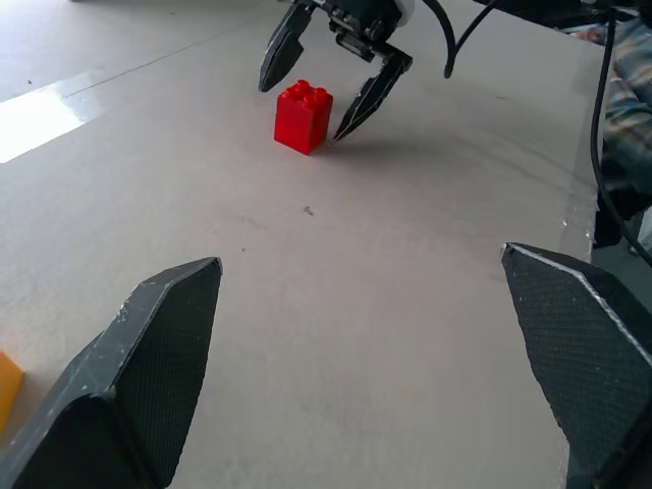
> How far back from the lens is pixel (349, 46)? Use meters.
0.289 meters
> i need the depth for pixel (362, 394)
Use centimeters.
18.0 centimeters
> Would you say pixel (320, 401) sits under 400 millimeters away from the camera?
Yes
